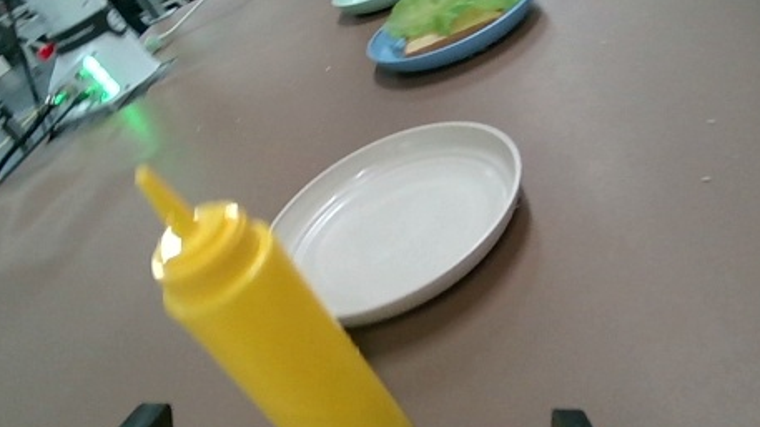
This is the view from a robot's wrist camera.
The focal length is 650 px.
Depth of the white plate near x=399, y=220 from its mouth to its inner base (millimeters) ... 22 mm
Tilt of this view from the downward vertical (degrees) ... 59°
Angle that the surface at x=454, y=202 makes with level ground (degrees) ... 2°
